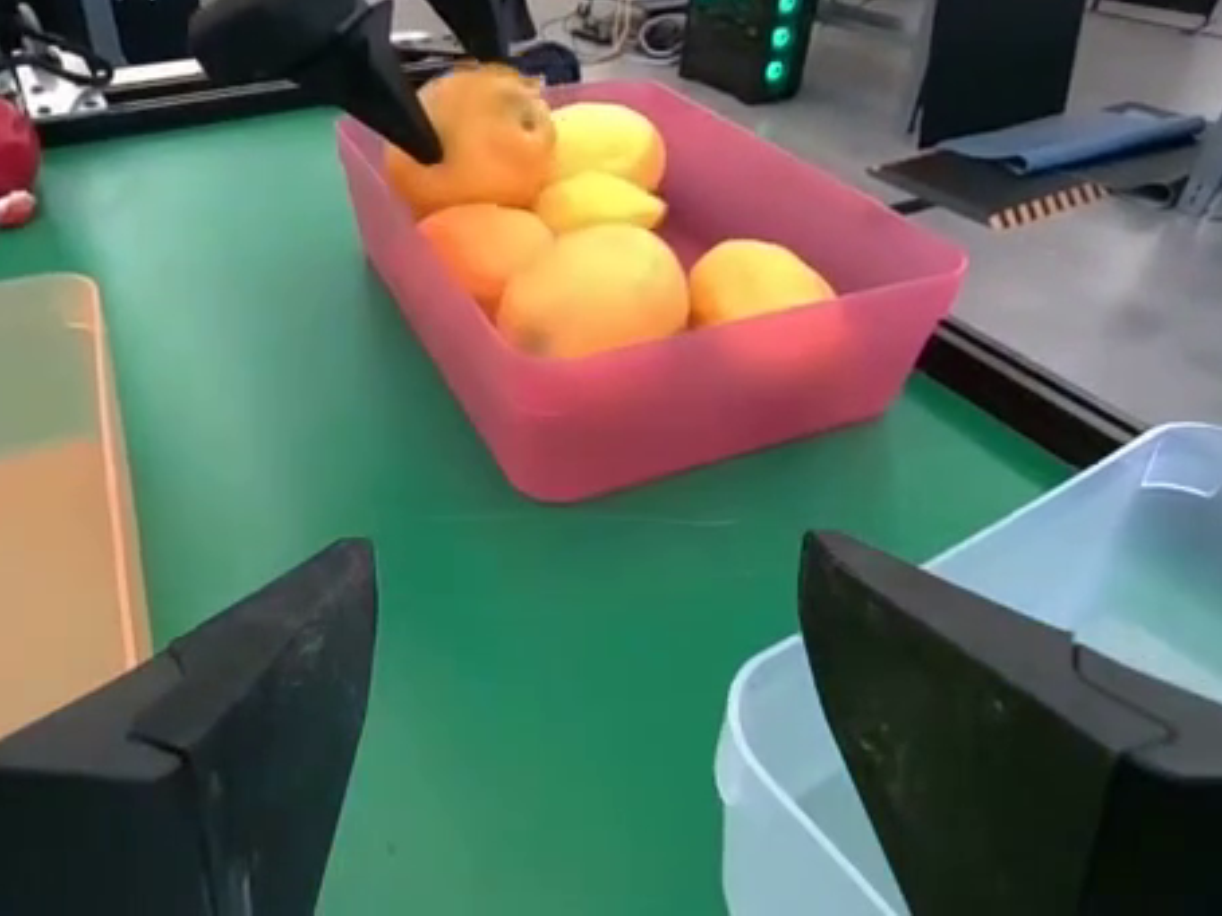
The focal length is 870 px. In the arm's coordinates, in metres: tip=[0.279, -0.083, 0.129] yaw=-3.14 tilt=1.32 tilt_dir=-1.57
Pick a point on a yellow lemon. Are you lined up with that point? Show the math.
Yellow lemon: pixel (589, 200)
Where the gripper would land if lowered straight down: below the picture
Gap right in the picture: about 0.034 m
Gap up in the picture: about 0.321 m
Picture right, in the arm's axes = (cos(yaw), sin(yaw)) = (cos(-3.14), sin(-3.14)) = (-1.000, -0.002)
Picture up, in the arm's axes = (-sin(yaw), cos(yaw)) = (0.002, -1.000)
Move = gap right * picture right + gap up * picture up = 0.034 * (-1.000, -0.002) + 0.321 * (0.002, -1.000) = (-0.033, -0.321) m
New position = tip + move = (0.279, -0.083) + (-0.033, -0.321) = (0.246, -0.404) m
Distance to move = sqrt((-0.033)^2 + (-0.321)^2) = 0.323 m
Lined up (within 0.02 m)? 0.323 >= 0.02, so no
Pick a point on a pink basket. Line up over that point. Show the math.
Pink basket: pixel (632, 415)
Where the gripper would land if lowered straight down: below the picture
Gap right in the picture: about 0.035 m
Gap up in the picture: about 0.163 m
Picture right, in the arm's axes = (cos(yaw), sin(yaw)) = (cos(-3.14), sin(-3.14)) = (-1.000, -0.002)
Picture up, in the arm's axes = (-sin(yaw), cos(yaw)) = (0.002, -1.000)
Move = gap right * picture right + gap up * picture up = 0.035 * (-1.000, -0.002) + 0.163 * (0.002, -1.000) = (-0.035, -0.163) m
New position = tip + move = (0.279, -0.083) + (-0.035, -0.163) = (0.244, -0.246) m
Distance to move = sqrt((-0.035)^2 + (-0.163)^2) = 0.167 m
Already lined up (within 0.02 m)? 0.167 >= 0.02, so no
